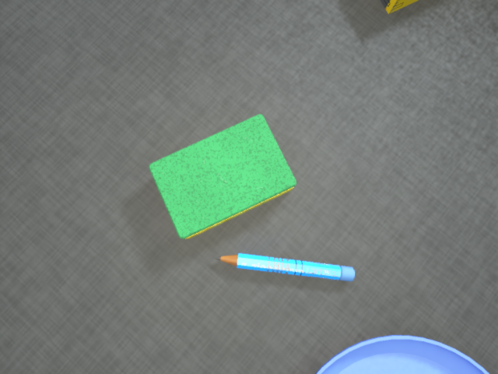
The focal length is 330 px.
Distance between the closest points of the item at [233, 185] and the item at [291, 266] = 2.1 cm
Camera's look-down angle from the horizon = 81 degrees
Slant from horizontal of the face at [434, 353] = 26 degrees
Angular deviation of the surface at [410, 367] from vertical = 90 degrees
